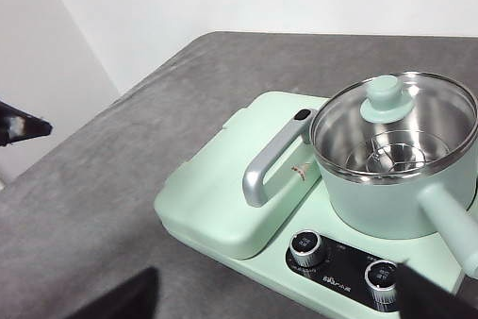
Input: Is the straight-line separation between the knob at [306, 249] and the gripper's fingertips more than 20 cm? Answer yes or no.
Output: yes
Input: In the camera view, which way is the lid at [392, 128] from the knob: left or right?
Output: right
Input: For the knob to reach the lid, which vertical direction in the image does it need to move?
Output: up
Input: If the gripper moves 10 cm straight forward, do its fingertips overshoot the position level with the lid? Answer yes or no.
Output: no
